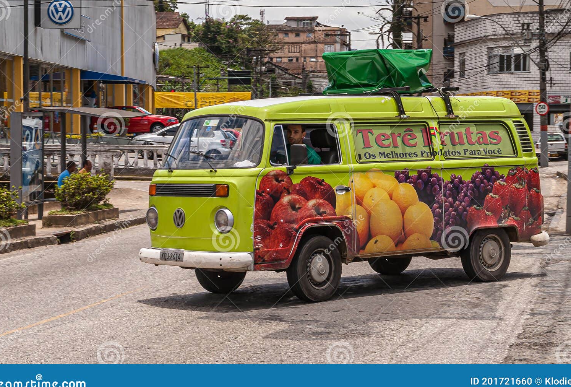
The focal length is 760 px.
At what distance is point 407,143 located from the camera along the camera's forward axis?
9.60 meters

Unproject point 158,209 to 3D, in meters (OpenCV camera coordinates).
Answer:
(-1.50, 0.19, 8.92)

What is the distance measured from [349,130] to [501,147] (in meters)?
2.68

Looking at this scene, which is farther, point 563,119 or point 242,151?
point 563,119

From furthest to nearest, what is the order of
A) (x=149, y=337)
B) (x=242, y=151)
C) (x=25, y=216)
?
1. (x=25, y=216)
2. (x=242, y=151)
3. (x=149, y=337)

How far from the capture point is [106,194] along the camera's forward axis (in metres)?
19.0

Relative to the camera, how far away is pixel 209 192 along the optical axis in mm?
8263

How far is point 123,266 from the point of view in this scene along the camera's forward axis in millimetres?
12410

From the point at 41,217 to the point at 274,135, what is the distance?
12.9 metres

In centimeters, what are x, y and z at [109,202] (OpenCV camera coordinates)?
(-494, 26, 2114)

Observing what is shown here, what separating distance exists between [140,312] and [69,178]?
10.5m

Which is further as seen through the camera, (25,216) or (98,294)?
(25,216)

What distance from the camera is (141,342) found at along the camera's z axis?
6.86 meters

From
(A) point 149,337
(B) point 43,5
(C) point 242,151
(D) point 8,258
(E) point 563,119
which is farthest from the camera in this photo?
(E) point 563,119

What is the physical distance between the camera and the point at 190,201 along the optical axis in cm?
850

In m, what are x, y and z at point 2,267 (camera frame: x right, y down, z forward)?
(-4.75, 1.24, 12.68)

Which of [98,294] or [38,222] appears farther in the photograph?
[38,222]

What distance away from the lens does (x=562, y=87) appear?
52.3 meters

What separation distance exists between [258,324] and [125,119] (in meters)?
35.2

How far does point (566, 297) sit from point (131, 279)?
19.4ft

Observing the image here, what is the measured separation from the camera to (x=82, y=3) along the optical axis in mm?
43213

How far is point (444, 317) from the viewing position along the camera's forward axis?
790 centimetres

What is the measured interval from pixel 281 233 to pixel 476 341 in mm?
2498
